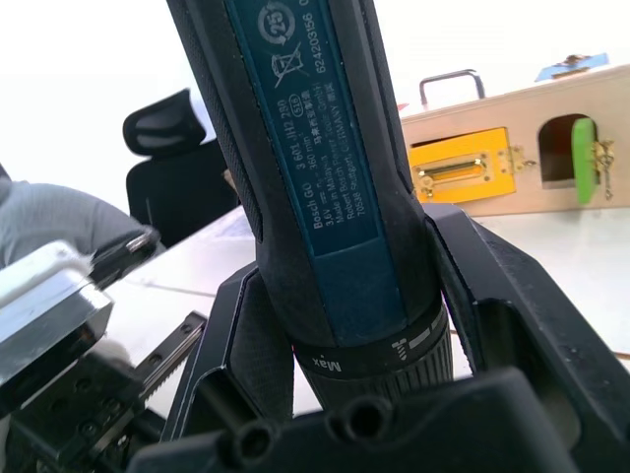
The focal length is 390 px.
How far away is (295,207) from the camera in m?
0.068

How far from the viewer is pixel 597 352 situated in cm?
6.4

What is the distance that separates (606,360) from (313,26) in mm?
72

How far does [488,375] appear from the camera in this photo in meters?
0.063

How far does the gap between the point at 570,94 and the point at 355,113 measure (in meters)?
0.359

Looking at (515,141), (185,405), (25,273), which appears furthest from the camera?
(515,141)

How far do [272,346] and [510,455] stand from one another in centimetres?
4.6

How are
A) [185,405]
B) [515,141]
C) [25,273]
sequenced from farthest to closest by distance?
[515,141], [25,273], [185,405]

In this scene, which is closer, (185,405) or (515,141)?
(185,405)

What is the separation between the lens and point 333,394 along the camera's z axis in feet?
0.288

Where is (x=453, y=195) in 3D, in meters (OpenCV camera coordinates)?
(0.138, -0.038, 0.395)

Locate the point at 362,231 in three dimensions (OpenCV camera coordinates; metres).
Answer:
(0.008, 0.000, 0.071)

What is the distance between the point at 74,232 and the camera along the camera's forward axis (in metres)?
0.861

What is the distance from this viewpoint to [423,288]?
79mm

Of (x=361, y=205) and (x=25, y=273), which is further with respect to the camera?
(x=25, y=273)

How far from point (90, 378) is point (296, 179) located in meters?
0.113

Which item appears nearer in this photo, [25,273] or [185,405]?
[185,405]

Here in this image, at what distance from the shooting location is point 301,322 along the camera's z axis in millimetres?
79

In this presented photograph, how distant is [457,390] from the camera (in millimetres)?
61

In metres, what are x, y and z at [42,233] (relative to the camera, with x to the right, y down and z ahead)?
(-0.601, 0.000, 0.836)

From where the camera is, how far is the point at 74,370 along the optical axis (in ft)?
0.417

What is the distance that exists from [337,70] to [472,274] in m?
0.040
